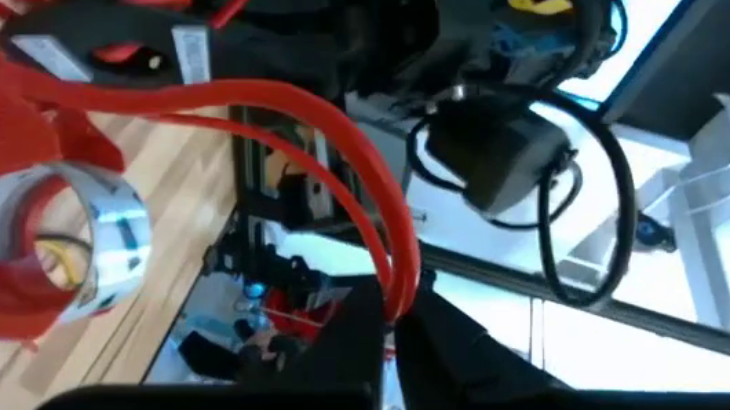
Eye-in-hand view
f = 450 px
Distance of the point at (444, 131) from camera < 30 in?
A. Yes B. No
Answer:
A
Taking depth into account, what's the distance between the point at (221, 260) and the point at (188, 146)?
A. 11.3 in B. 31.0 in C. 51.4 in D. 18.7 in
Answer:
A
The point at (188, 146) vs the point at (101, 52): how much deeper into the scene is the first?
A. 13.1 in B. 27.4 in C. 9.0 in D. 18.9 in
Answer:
A
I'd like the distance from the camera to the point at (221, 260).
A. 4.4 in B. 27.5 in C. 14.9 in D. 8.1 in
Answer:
B
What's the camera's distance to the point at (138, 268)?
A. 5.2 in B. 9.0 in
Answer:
B
